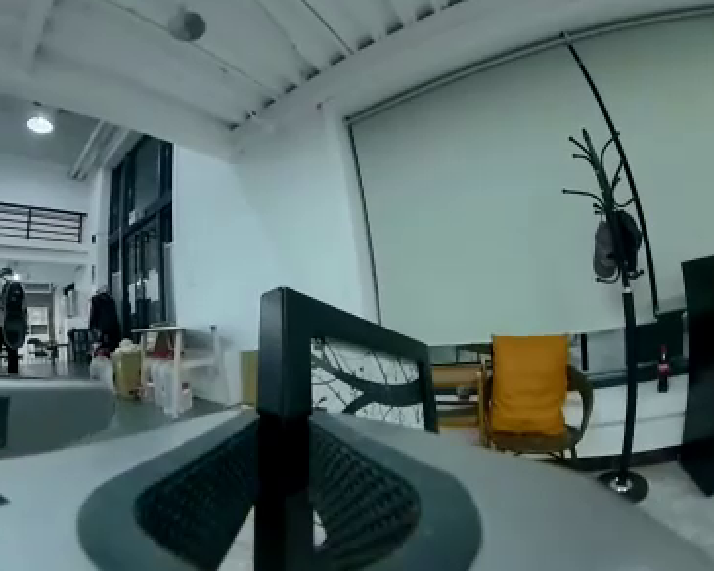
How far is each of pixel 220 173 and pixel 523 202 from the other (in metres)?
2.751

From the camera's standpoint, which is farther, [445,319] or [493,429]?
[445,319]

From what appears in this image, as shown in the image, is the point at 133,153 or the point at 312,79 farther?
the point at 133,153

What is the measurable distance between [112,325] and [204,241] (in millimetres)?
3372

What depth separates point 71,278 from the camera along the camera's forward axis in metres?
4.521

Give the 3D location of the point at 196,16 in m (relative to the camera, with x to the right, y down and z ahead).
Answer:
(-0.714, -1.343, 0.971)

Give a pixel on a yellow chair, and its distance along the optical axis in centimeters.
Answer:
(529, 384), 145.7 centimeters

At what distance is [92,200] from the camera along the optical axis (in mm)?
4706

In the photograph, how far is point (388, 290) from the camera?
216.4 cm

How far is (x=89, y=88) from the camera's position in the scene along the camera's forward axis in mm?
1242

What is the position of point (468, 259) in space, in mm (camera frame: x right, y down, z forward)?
(726, -163, 1928)

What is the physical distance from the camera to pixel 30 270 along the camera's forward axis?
3.686 m

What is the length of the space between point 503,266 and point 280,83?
7.294ft

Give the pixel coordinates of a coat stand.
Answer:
[630, 388]

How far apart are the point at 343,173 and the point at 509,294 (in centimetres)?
139.8

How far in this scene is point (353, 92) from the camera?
6.828 ft

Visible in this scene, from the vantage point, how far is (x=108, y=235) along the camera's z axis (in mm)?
4752

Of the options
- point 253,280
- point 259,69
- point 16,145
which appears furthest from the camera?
point 16,145

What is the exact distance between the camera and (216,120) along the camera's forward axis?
2.348 m
